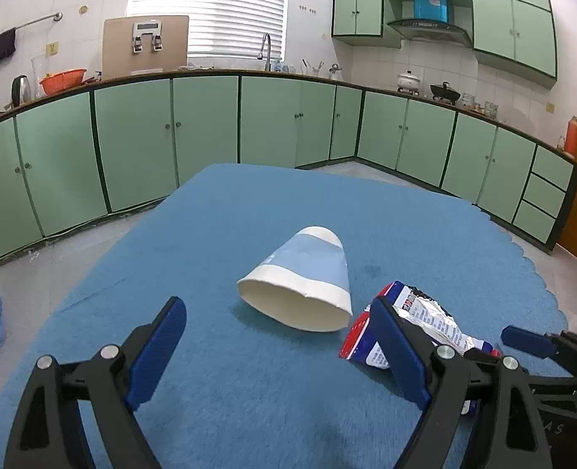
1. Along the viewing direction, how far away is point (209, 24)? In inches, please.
56.2 inches
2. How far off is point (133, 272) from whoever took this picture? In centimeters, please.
21.9 centimeters
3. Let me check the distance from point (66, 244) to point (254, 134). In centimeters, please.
134.6 centimeters
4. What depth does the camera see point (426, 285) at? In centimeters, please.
23.2 centimeters
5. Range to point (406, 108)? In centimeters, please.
190.1 centimeters
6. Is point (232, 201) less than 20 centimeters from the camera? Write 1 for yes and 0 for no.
0
